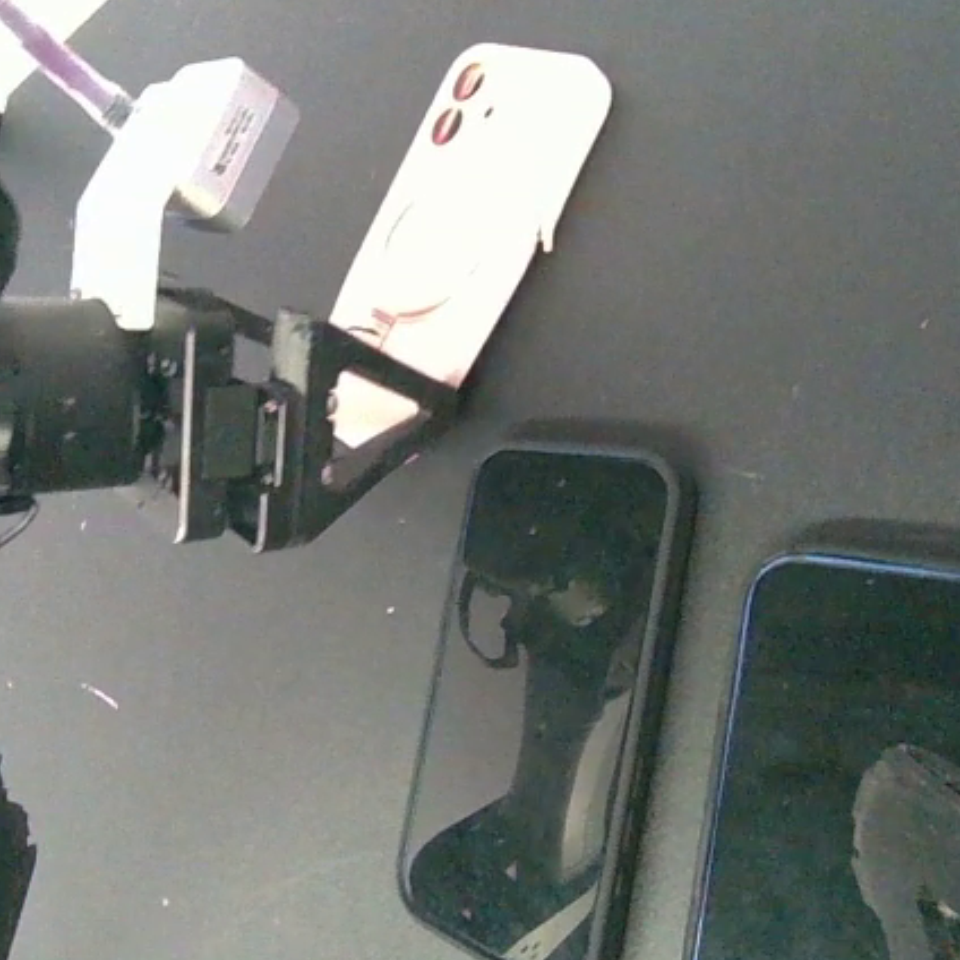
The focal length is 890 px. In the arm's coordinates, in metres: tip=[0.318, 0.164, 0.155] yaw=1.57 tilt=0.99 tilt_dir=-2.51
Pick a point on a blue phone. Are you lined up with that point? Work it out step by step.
Blue phone: at (902, 669)
Where the gripper would land if lowered vertically: (859, 772)
Offset right in the picture ≈ 0.011 m
Offset up in the picture ≈ 0.021 m
Picture right, in the arm's axes = (cos(yaw), sin(yaw)) = (cos(1.57), sin(1.57)) = (0.001, 1.000)
Picture up, in the arm's axes = (-sin(yaw), cos(yaw)) = (-1.000, 0.001)
Move = offset right × picture right + offset up × picture up = 0.011 × (0.001, 1.000) + 0.021 × (-1.000, 0.001) = (-0.021, 0.011) m
Target = tip + move = (0.318, 0.164) + (-0.021, 0.011) = (0.297, 0.175) m
Distance to move = √((-0.021)² + 0.011²) = 0.024 m
Lined up (within 0.02 m)? 0.024 ≥ 0.02, so no
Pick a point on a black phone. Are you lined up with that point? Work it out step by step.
Black phone: at (544, 714)
Where the gripper would land if lowered vertically: (859, 772)
Offset right in the picture ≈ -0.083 m
Offset up in the picture ≈ 0.015 m
Picture right, in the arm's axes = (cos(yaw), sin(yaw)) = (cos(1.57), sin(1.57)) = (0.001, 1.000)
Picture up, in the arm's axes = (-sin(yaw), cos(yaw)) = (-1.000, 0.001)
Move = offset right × picture right + offset up × picture up = -0.083 × (0.001, 1.000) + 0.015 × (-1.000, 0.001) = (-0.015, -0.083) m
Target = tip + move = (0.318, 0.164) + (-0.015, -0.083) = (0.303, 0.081) m
Distance to move = √((-0.015)² + (-0.083)²) = 0.084 m
Lined up (within 0.02 m)? 0.084 ≥ 0.02, so no
